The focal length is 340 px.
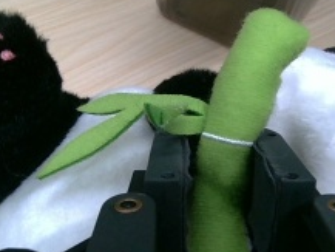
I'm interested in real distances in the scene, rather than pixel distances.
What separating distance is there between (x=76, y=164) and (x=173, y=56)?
0.661 ft

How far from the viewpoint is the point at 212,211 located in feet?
0.305

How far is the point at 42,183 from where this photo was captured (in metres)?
0.102

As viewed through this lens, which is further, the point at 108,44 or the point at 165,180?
the point at 108,44

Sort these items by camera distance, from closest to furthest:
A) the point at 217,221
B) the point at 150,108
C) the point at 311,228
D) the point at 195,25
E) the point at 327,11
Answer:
the point at 311,228, the point at 217,221, the point at 150,108, the point at 195,25, the point at 327,11

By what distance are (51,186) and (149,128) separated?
0.038 metres

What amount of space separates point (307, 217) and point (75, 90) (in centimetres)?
23.2

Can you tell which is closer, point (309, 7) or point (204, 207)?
point (204, 207)

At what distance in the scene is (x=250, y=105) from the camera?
91mm

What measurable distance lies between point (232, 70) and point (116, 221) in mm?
53

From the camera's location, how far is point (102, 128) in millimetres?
111

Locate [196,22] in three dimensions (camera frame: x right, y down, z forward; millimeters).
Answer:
(26, -92, 300)

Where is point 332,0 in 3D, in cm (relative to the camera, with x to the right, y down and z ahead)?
(17.1, -12.9, 34.0)

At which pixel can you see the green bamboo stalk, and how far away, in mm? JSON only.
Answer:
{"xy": [230, 144], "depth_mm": 93}

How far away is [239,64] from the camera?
9.3 cm

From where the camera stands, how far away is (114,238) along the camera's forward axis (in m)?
0.060

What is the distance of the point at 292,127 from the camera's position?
4.22 inches

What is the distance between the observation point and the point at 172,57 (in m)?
0.292
